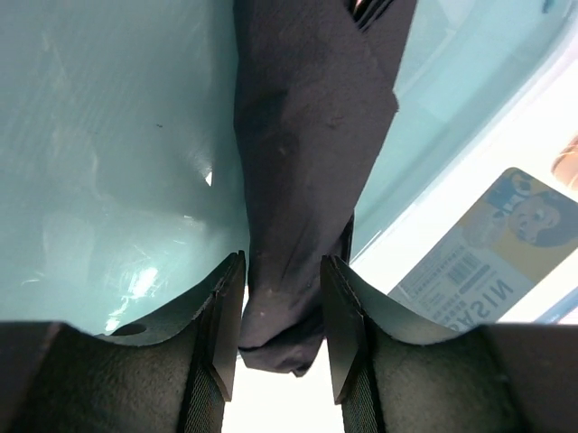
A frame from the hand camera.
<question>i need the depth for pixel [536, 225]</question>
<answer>16.8 cm.</answer>
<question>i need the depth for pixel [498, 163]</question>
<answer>22.0 cm.</answer>
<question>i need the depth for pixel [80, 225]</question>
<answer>13.4 cm.</answer>
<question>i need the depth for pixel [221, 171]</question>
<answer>14.3 cm.</answer>
